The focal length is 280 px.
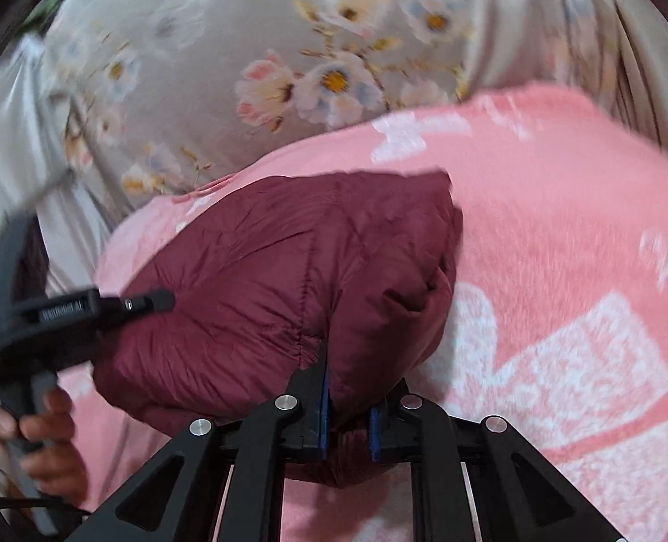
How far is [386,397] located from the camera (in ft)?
0.293

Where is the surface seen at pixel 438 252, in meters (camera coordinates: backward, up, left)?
(-0.123, 0.009, -0.048)

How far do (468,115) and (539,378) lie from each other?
628 mm

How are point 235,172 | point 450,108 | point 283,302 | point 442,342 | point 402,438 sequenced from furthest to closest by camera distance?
point 235,172 → point 450,108 → point 442,342 → point 283,302 → point 402,438

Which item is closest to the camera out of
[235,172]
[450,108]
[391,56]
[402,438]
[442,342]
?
[402,438]

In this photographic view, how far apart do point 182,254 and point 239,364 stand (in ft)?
0.475

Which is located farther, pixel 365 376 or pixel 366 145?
pixel 366 145

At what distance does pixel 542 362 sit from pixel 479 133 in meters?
0.452

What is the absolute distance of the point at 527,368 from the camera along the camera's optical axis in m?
0.130

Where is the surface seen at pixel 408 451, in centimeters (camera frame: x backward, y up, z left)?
(-6.6, -5.2, -2.1)

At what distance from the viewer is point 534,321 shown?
0.485 ft

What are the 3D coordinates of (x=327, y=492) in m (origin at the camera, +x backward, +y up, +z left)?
(-0.123, -0.127, 0.005)

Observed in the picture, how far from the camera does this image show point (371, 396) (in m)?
0.086

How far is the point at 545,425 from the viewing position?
0.099m

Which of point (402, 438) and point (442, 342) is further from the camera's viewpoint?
point (442, 342)

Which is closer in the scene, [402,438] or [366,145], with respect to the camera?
[402,438]

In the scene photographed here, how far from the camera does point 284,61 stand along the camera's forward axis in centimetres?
51.6

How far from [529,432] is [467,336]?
0.079 meters

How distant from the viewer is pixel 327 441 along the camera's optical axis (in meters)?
0.070

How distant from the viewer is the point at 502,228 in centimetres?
22.6

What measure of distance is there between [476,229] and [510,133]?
316 millimetres

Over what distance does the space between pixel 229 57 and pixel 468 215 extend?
647mm

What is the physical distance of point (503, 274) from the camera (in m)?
0.187
